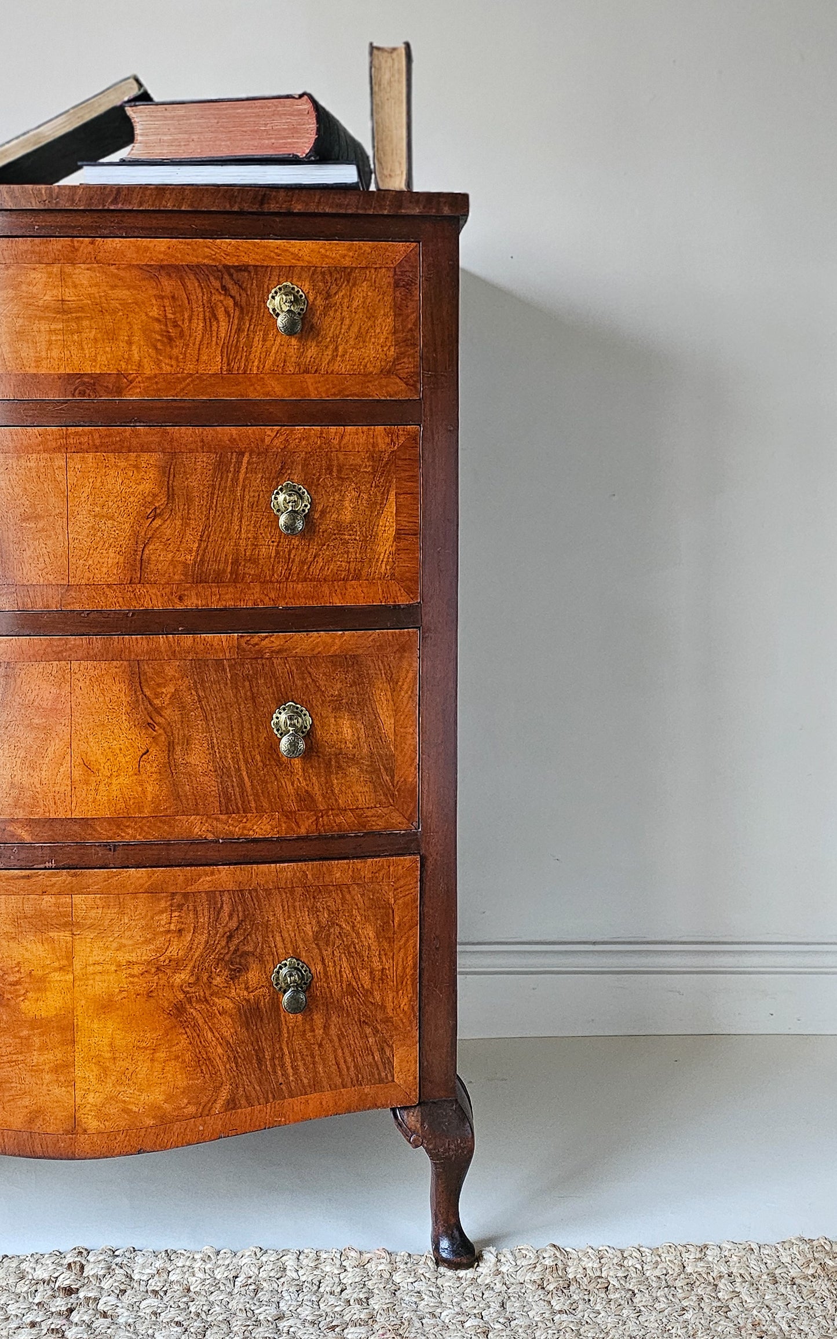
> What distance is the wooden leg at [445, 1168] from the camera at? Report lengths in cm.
158 centimetres
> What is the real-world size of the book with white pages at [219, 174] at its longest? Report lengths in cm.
24 centimetres
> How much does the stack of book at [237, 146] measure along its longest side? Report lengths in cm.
25 centimetres
